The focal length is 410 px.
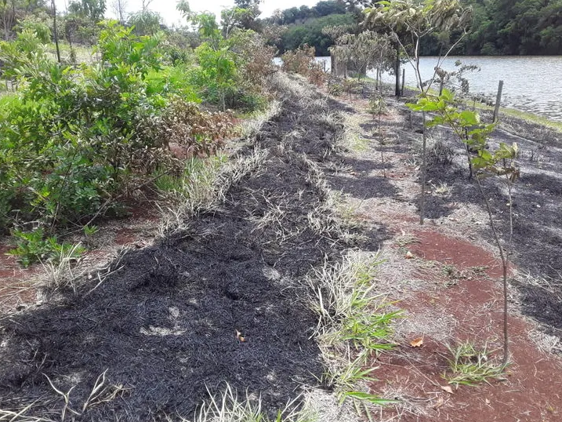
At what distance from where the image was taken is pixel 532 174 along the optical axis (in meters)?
6.90

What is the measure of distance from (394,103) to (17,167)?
13773mm

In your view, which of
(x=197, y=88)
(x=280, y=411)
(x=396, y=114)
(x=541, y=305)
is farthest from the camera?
(x=396, y=114)

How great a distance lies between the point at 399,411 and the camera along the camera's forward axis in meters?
2.25

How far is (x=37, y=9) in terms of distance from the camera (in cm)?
2321

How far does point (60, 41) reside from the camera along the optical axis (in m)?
26.5

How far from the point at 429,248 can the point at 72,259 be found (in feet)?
11.1

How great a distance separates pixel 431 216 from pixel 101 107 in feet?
13.0

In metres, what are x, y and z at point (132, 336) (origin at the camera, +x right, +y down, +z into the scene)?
(-0.94, 0.79, 2.56)

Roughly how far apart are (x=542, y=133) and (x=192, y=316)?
11416mm

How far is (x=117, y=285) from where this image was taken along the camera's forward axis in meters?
3.02

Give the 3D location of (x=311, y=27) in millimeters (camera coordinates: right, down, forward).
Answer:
(3122, -18812, 41477)

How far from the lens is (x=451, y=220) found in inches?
197

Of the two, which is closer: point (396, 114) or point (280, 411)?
point (280, 411)

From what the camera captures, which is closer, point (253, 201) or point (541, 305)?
point (541, 305)

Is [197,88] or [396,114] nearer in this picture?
[197,88]

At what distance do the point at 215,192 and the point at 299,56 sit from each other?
16.0 m

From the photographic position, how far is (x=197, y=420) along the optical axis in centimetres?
205

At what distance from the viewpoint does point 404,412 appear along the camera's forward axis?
2250 mm

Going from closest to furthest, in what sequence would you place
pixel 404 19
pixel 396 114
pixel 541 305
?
pixel 541 305
pixel 404 19
pixel 396 114

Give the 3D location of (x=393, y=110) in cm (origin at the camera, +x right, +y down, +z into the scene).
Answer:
(364, -328, 1321)

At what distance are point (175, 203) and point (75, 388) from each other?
8.23 ft

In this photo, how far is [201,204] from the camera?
14.1ft
